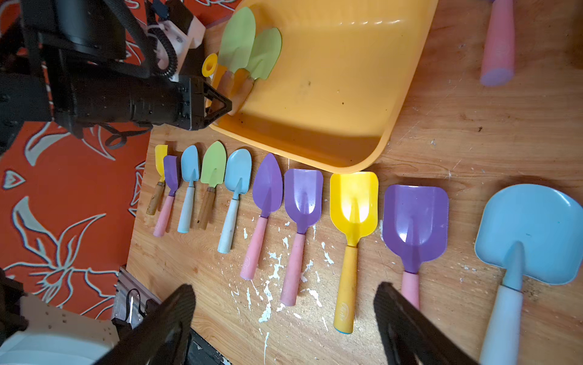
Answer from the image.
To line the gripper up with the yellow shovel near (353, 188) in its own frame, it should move 9.8 centimetres right and 5.8 centimetres down.
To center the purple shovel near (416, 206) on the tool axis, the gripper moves 16.4 centimetres right and 5.7 centimetres down.
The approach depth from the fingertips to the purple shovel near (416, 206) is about 15.5 centimetres.
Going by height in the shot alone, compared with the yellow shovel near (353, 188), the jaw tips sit lower.
